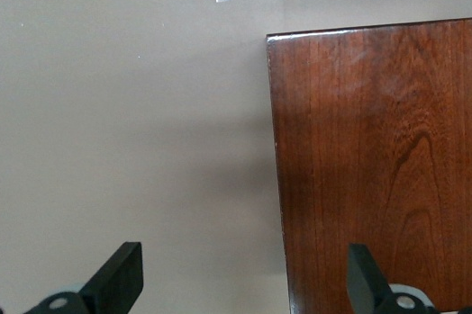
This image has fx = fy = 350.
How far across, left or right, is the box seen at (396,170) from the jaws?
14.9 cm to the right
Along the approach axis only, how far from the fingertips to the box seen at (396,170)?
21.2 cm
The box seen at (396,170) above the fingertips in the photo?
yes
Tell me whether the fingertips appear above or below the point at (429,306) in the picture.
above
